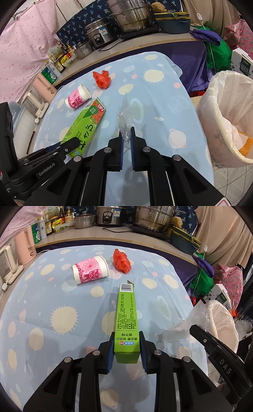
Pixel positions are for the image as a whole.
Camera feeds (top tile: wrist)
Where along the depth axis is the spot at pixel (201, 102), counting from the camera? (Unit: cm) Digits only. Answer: 18.4
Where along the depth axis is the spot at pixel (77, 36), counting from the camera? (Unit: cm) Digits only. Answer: 85.6
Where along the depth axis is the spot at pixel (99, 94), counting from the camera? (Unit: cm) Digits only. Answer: 31.4
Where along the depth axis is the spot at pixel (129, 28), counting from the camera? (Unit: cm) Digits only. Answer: 52.0
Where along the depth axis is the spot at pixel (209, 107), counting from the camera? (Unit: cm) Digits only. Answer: 13.5
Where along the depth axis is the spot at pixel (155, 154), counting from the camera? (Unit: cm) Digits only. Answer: 7.2
